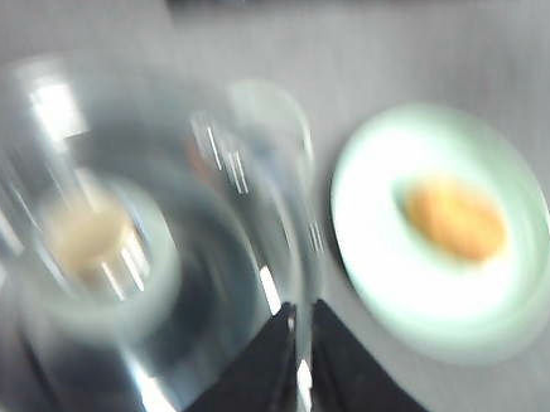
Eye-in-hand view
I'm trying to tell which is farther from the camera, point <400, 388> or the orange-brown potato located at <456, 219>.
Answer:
The orange-brown potato located at <456, 219>.
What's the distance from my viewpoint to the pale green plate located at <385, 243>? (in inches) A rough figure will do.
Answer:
20 inches.
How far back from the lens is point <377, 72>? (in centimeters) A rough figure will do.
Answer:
58 centimeters.
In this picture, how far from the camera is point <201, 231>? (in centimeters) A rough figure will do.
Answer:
44 centimeters.
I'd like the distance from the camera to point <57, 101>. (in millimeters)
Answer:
358 millimeters.
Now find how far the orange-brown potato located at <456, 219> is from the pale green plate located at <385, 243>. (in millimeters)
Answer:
73 millimeters.
